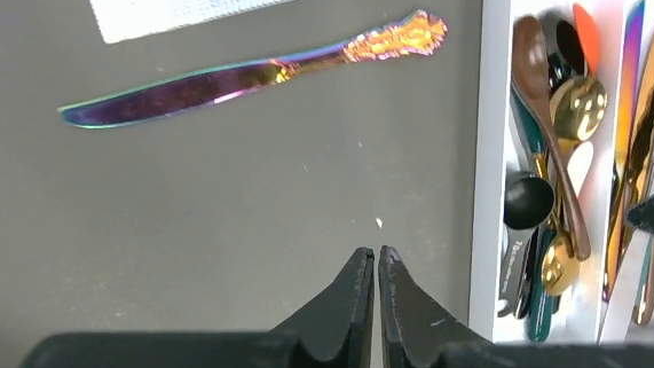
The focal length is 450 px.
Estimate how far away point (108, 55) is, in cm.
24.5
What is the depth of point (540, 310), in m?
0.31
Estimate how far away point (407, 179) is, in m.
0.29
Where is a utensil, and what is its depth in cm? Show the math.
Location: (418, 33)
Edge pixels: (79, 126), (446, 26)
Span in the image = √((446 − 79)² + (126 − 26)²) = 380 px
Physical span ≈ 22.4 cm
Depth = focal length × physical span / span in the image = 450 × 22.4 / 380 = 26.5 cm
